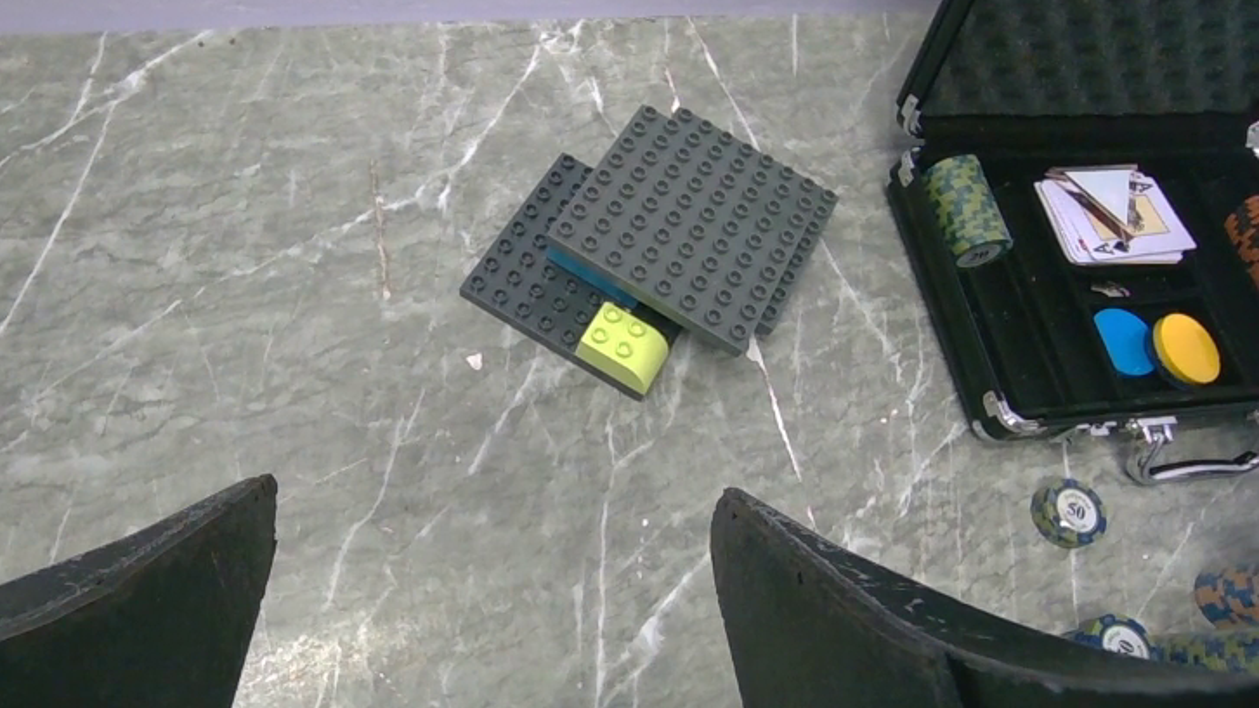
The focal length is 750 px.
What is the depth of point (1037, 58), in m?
0.48
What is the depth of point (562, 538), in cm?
41.5
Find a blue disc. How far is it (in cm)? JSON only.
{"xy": [1124, 340], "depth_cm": 50.0}
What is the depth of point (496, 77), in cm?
52.8
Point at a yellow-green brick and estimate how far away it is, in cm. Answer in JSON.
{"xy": [625, 346], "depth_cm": 42.9}
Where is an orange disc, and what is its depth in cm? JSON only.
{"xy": [1187, 349], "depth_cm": 49.3}
